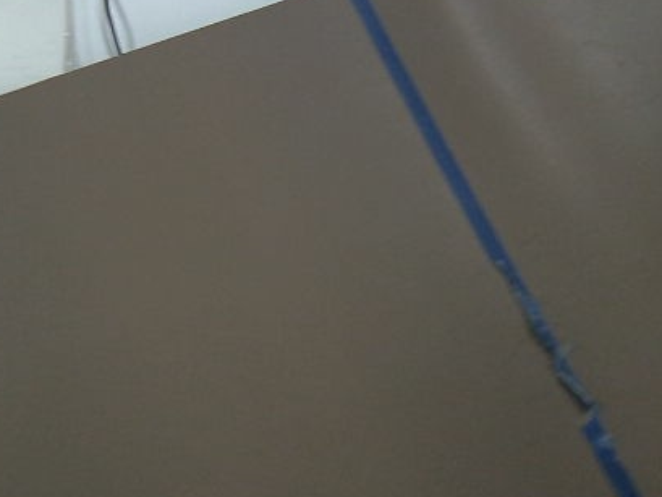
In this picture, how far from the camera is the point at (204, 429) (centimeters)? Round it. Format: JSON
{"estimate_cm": 37}
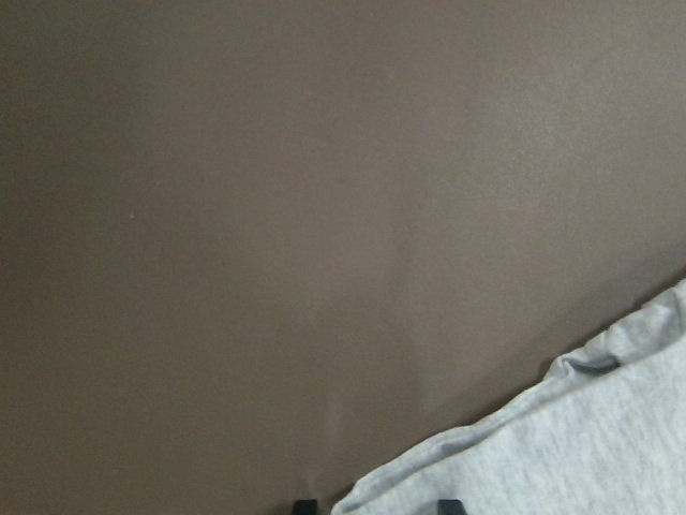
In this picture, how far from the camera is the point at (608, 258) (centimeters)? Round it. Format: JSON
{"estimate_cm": 18}
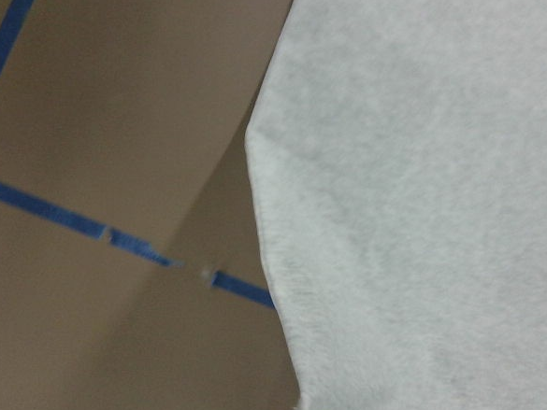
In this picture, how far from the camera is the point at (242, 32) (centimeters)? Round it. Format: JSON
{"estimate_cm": 28}
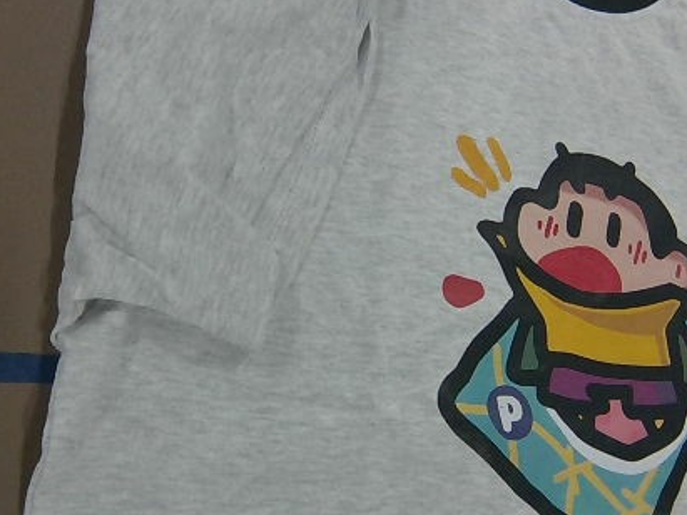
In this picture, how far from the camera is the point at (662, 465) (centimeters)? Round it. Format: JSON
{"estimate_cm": 39}
